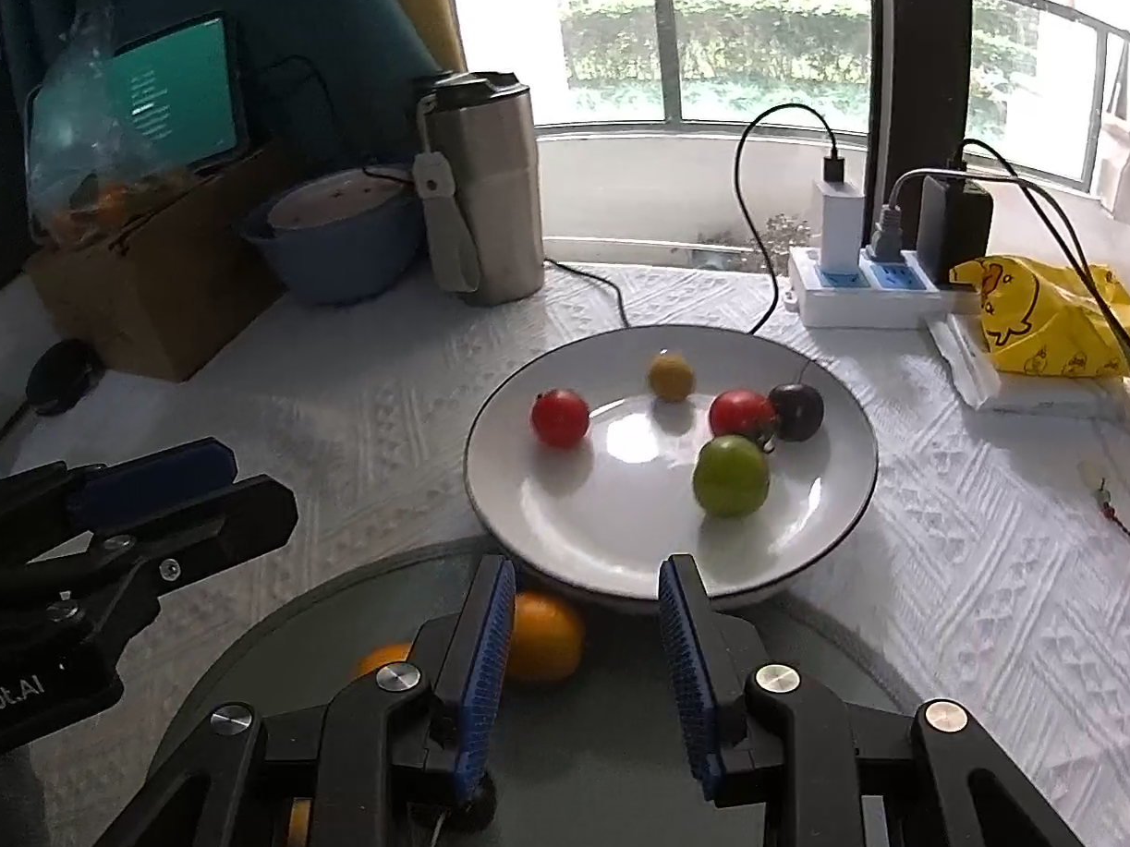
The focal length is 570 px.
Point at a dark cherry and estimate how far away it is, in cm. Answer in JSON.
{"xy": [798, 412], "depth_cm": 24.8}
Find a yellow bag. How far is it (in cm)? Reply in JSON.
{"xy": [1048, 319], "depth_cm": 22.6}
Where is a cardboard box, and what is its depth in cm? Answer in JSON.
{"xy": [151, 299], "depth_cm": 32.9}
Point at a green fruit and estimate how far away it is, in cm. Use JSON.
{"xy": [730, 476], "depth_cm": 21.4}
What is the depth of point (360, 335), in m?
0.40
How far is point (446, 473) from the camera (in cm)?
28.1
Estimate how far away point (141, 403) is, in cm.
36.5
